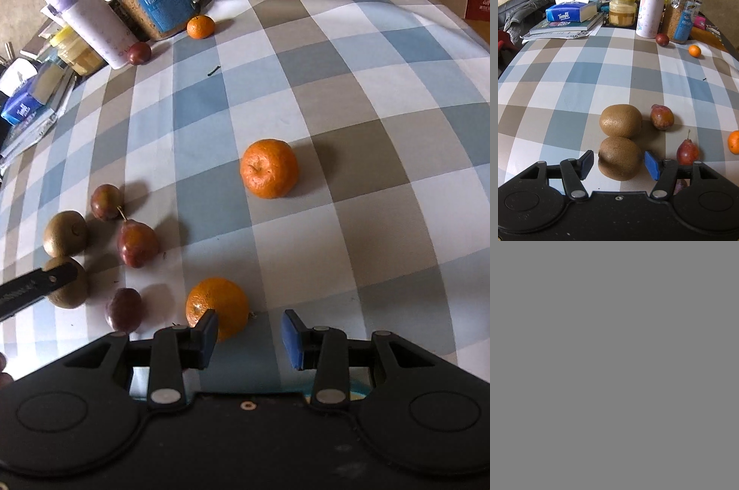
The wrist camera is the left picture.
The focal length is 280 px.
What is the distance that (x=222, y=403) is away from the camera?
0.181 feet

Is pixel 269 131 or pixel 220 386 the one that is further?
pixel 269 131

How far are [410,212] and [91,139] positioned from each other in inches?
15.20

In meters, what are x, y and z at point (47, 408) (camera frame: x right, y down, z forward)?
(-0.044, 0.036, 0.043)

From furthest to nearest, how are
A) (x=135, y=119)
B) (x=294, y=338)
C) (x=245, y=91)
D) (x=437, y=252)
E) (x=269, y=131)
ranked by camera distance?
(x=135, y=119)
(x=245, y=91)
(x=269, y=131)
(x=437, y=252)
(x=294, y=338)

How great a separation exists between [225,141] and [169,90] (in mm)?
129

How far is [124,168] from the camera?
0.935 ft

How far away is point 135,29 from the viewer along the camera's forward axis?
33.0 cm

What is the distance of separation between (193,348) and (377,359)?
0.06 meters

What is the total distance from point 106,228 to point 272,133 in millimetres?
192

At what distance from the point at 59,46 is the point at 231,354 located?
0.56 metres

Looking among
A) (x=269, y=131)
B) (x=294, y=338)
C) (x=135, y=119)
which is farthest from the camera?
(x=135, y=119)

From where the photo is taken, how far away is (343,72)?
22.5 centimetres

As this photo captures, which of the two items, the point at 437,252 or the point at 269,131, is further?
the point at 269,131

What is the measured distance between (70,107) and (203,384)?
496 millimetres

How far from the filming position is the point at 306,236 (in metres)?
0.20

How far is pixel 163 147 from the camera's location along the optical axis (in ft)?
0.89

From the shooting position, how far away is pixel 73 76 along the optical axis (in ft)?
1.45

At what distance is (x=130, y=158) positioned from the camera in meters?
0.29

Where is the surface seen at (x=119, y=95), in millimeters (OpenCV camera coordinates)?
(-182, -216, 336)

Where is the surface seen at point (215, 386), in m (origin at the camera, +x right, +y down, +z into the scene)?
(-0.023, 0.108, 0.195)

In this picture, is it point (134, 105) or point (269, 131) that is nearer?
point (269, 131)

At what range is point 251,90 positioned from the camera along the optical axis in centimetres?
25.4
